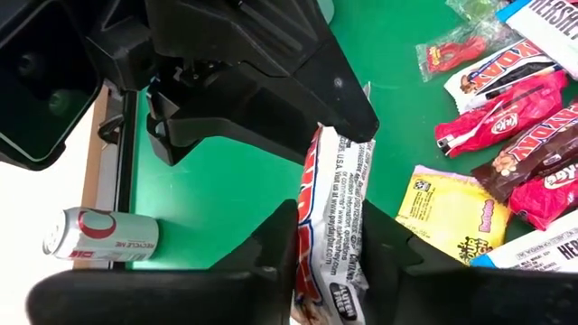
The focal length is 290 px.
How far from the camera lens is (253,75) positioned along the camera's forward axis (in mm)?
99

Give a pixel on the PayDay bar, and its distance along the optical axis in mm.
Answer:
[333, 225], 86 mm

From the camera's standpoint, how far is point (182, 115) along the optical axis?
13.1 cm

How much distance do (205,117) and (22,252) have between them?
0.681m

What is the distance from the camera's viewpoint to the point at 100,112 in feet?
2.012

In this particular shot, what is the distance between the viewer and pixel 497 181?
0.678ft

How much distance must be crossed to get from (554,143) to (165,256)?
1.449 feet

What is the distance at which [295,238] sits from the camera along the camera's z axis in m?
0.084

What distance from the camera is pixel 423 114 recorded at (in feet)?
0.880

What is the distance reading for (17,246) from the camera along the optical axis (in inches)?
22.89

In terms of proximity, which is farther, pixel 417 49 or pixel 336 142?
pixel 417 49

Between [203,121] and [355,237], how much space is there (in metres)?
0.086

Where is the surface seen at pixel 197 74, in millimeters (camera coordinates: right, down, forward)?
(-45, -43, 139)

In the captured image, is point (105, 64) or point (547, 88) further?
point (547, 88)

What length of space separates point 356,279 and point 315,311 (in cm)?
1.6

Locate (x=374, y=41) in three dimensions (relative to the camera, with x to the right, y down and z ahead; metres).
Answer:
(0.091, -0.136, 0.319)

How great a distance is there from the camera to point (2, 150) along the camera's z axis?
3.53 inches

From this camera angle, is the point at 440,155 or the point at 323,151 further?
the point at 440,155
